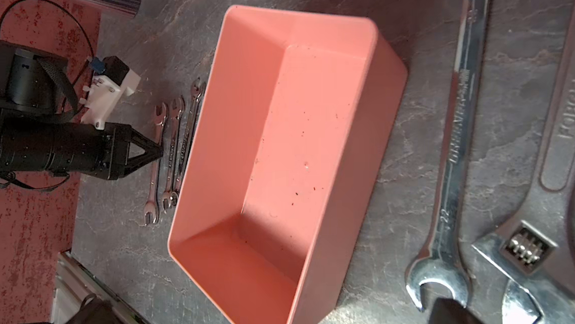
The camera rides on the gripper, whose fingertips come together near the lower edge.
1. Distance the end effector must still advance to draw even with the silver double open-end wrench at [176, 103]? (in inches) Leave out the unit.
15.9
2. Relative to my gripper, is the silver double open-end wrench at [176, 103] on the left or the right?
left
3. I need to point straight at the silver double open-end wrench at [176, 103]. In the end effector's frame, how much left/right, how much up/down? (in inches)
5.4 to the left, 4.2 down
